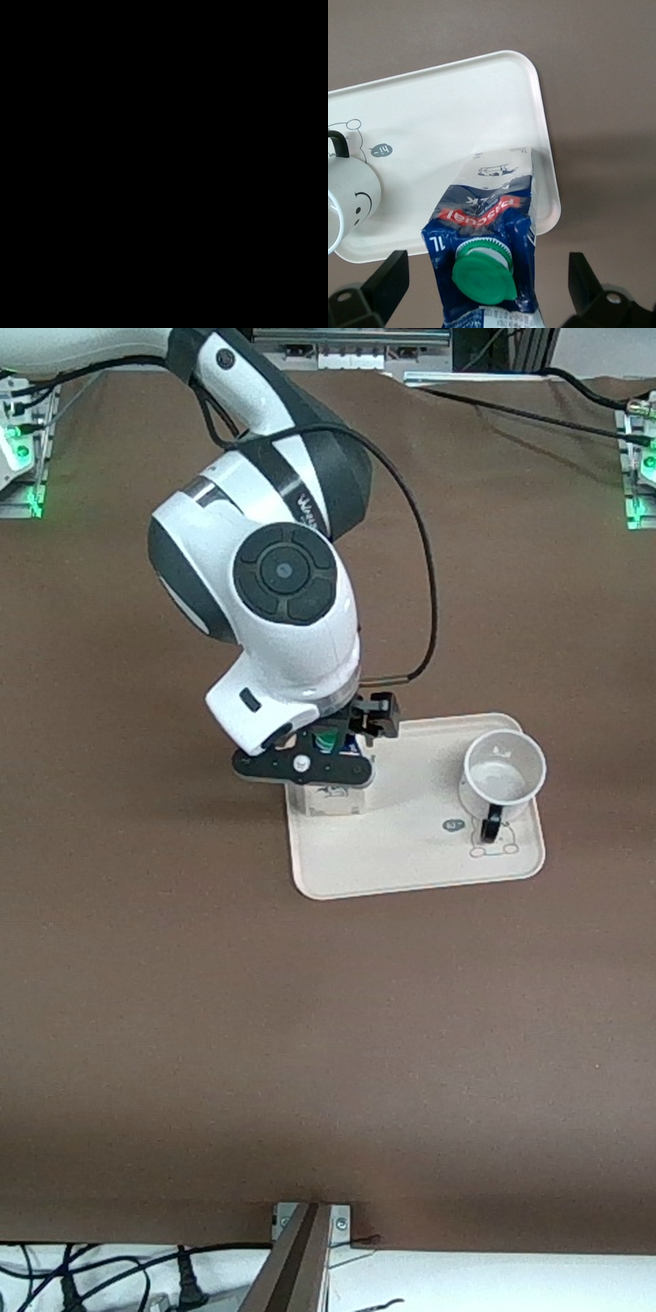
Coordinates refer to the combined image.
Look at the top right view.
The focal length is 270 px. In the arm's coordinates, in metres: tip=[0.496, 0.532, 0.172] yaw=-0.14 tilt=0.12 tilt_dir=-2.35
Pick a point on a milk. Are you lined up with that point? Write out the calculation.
Milk: pixel (486, 251)
Going straight down, the gripper lands at: (491, 259)
Error right in the picture ~ 0.000 m
Error up in the picture ~ 0.018 m
Picture right, in the arm's axes = (cos(yaw), sin(yaw)) = (cos(-0.14), sin(-0.14)) = (0.990, -0.140)
Picture up, in the arm's axes = (-sin(yaw), cos(yaw)) = (0.140, 0.990)
Move = error right * picture right + error up * picture up = 0.000 * (0.990, -0.140) + 0.018 * (0.140, 0.990) = (0.003, 0.018) m
Target = tip + move = (0.496, 0.532) + (0.003, 0.018) = (0.499, 0.550) m
Length of the move = sqrt(0.003**2 + 0.018**2) = 0.018 m
Lined up (within 0.02 m)? 0.018 < 0.02, so yes
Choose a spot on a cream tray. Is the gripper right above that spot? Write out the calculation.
Cream tray: pixel (459, 96)
Going straight down, the gripper lands at: (491, 259)
Error right in the picture ~ -0.057 m
Error up in the picture ~ 0.100 m
Picture right, in the arm's axes = (cos(yaw), sin(yaw)) = (cos(-0.14), sin(-0.14)) = (0.990, -0.140)
Picture up, in the arm's axes = (-sin(yaw), cos(yaw)) = (0.140, 0.990)
Move = error right * picture right + error up * picture up = -0.057 * (0.990, -0.140) + 0.100 * (0.140, 0.990) = (-0.042, 0.107) m
Target = tip + move = (0.496, 0.532) + (-0.042, 0.107) = (0.454, 0.639) m
Length of the move = sqrt((-0.042)**2 + 0.107**2) = 0.115 m
Lined up (within 0.02 m)? 0.115 >= 0.02, so no
